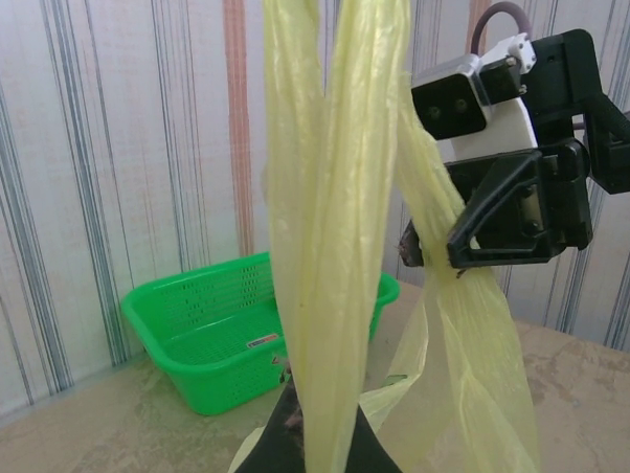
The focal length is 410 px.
Q: Let me know the depth of pixel (x=17, y=462). (in cm)
A: 43 cm
Q: Find the depth of pixel (x=568, y=74). (in cm)
A: 28 cm
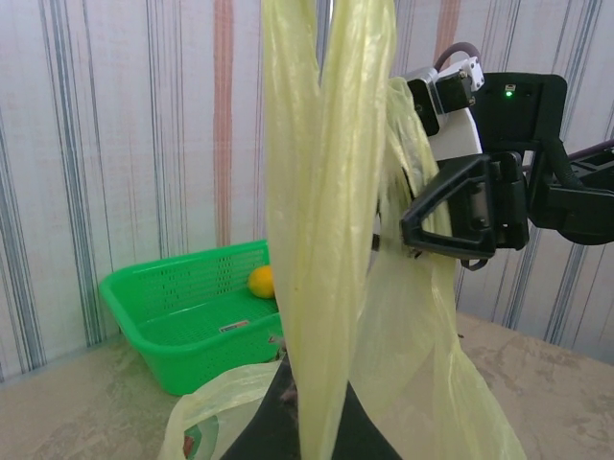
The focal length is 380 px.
Q: Let me know the depth of pixel (x=597, y=331). (in cm)
A: 65 cm
Q: Find the depth of pixel (x=68, y=274). (in cm)
A: 55 cm
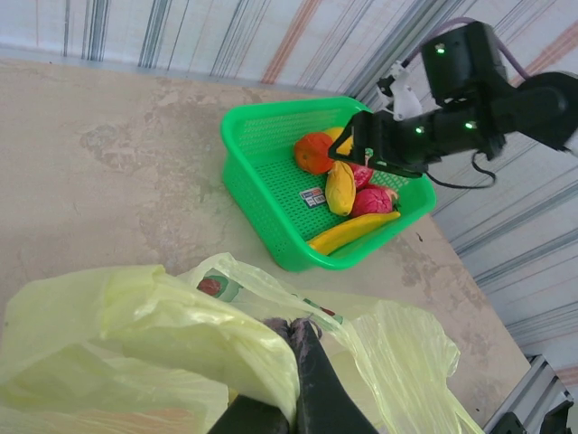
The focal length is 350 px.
Q: Let me know the depth of pixel (x=228, y=192). (in cm)
A: 53 cm
Q: Find the depth of pixel (x=202, y=32). (in cm)
A: 61 cm
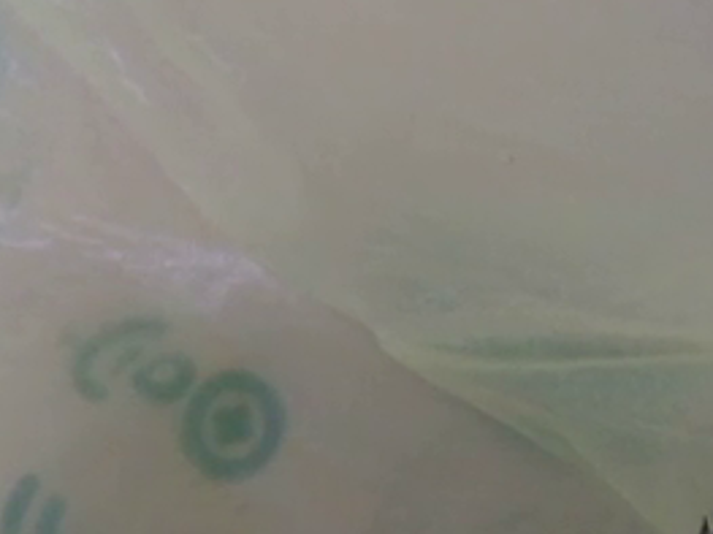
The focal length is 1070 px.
Q: Let me know the depth of pixel (x=367, y=275). (in cm)
A: 18 cm
Q: Find the depth of pixel (x=383, y=340). (in cm)
A: 17 cm
